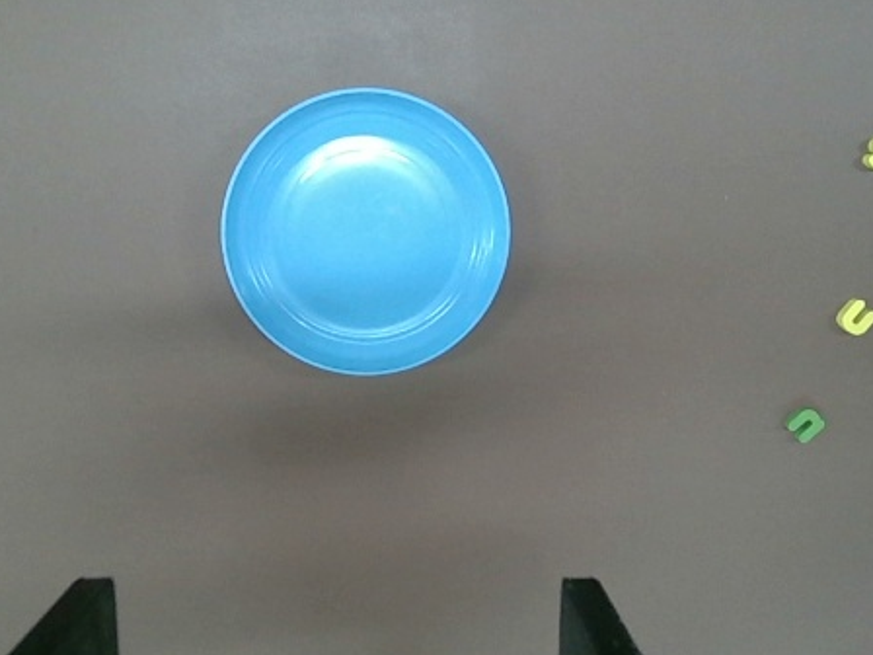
(1) Measured only along the gripper's pointing direction, how far away from the fingertips is the blue plate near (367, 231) in meters?
Solution: 0.380
